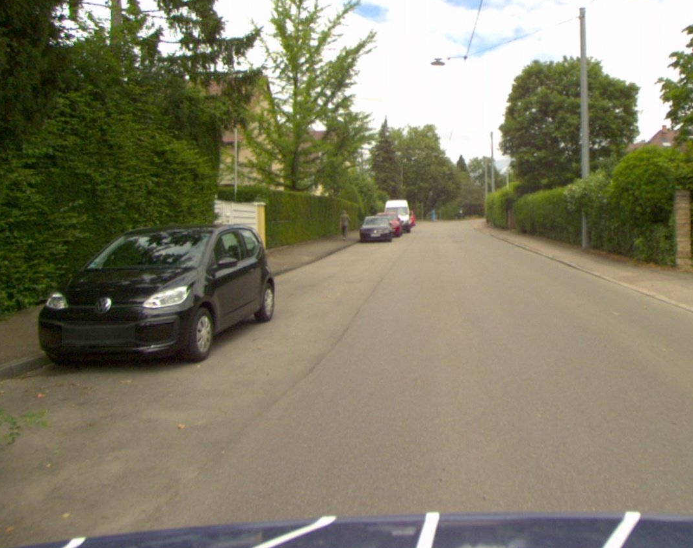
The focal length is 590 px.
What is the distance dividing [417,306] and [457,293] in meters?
1.63

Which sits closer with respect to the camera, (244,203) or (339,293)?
(339,293)

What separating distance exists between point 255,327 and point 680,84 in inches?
696

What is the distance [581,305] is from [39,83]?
904 cm

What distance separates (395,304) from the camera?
35.9 ft

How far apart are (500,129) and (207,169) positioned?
97.6 feet

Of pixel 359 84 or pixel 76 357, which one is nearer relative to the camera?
pixel 76 357

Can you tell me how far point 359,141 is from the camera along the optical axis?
29897mm

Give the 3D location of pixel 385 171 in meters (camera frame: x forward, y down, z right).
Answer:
(76.05, -13.42, 5.64)

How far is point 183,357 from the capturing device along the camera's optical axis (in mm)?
6377

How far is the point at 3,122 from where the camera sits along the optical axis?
323 inches

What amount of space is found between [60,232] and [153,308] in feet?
14.1

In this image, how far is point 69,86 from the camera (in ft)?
34.4

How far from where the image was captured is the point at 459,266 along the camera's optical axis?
1719 centimetres

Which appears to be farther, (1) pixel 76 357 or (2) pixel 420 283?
(2) pixel 420 283

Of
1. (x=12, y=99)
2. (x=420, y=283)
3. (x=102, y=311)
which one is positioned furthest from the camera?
(x=420, y=283)

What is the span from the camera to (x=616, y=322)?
831 cm

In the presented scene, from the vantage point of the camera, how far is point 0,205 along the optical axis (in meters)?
9.05

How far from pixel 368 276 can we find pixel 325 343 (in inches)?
313

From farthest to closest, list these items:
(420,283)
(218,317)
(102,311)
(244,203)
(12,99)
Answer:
(244,203), (420,283), (12,99), (218,317), (102,311)

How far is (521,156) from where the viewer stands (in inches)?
1419

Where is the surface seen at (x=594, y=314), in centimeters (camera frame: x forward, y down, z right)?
(893, 65, 397)

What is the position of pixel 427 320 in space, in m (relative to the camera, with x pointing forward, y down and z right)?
(9.22, 0.71, 1.35)
